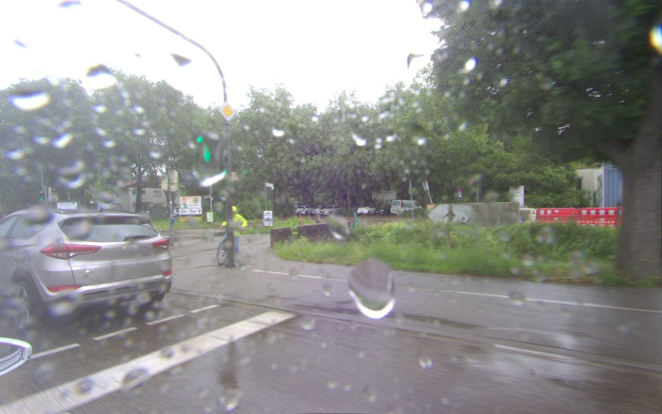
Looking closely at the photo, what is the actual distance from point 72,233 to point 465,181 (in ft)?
107

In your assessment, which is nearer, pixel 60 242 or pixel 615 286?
pixel 60 242

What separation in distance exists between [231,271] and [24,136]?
3515 cm

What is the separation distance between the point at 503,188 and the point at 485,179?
3.00m

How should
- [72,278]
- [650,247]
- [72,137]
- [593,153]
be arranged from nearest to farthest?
[72,278] → [650,247] → [593,153] → [72,137]

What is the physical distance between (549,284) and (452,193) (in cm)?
5855

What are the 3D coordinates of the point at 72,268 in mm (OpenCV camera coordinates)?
(-3201, 655, 4187)

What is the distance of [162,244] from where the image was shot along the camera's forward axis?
5.09 m

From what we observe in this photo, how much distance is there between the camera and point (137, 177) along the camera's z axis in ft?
179

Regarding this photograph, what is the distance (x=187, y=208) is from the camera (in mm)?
32391

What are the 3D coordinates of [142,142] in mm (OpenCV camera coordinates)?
(-25855, -9273, 46240)

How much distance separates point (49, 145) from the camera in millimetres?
37819

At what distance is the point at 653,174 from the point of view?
585cm

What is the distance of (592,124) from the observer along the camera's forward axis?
565 centimetres

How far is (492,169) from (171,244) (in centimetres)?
3085

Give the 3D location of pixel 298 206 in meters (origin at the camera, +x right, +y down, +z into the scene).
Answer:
(-5.90, -1.13, 59.71)

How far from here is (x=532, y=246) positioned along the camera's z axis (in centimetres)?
1204

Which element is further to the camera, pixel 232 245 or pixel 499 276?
pixel 232 245

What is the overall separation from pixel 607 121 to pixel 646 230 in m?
2.01

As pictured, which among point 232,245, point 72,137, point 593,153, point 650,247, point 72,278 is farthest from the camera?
point 72,137

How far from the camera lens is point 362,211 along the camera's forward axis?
4656 cm

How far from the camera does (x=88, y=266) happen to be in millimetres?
4285

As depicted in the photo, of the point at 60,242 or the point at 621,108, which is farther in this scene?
the point at 621,108
